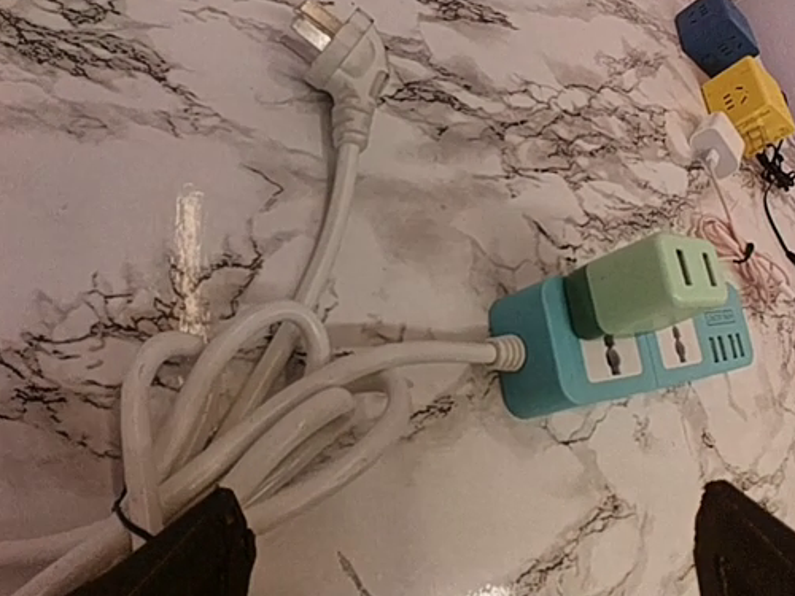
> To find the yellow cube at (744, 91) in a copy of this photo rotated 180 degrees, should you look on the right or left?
Left.
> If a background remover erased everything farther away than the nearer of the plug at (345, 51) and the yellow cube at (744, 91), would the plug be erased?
No.
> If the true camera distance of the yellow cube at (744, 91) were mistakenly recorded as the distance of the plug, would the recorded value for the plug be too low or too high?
Too high.
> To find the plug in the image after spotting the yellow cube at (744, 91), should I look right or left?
Left.
